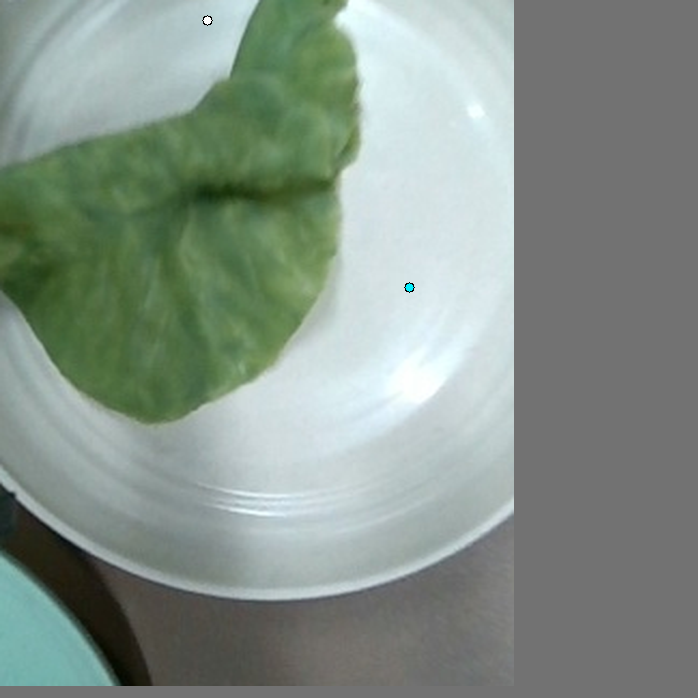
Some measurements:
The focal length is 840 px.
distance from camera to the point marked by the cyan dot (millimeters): 234
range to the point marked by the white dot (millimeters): 234
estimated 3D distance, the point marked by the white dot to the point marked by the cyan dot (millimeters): 96
